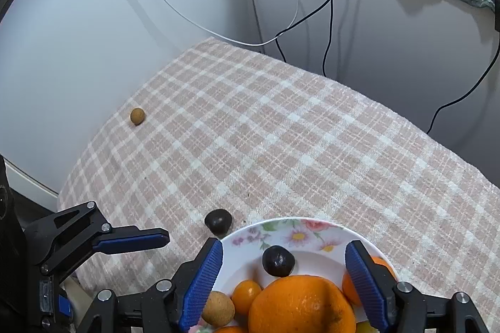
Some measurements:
**Question:** Is the dark fruit at (279, 262) less than 6.3 centimetres in width?
**Answer:** Yes.

**Question:** As seen in the frame, should the floral plate at (319, 257) be carried up or down to reach the cloth at (246, 133)?
**Answer:** Up.

**Question:** If the gripper picked up the cloth at (246, 133), would it bring it closer to the camera or farther from the camera to place it at the dark fruit at (279, 262)?
**Answer:** Closer.

**Question:** The cloth at (246, 133) is where the floral plate at (319, 257) needs to go. Does it have to move closer to the camera or farther from the camera?
**Answer:** Farther.

**Question:** On the screen, to get to the cloth at (246, 133), which vertical direction does the dark fruit at (279, 262) need to take?
**Answer:** Up.

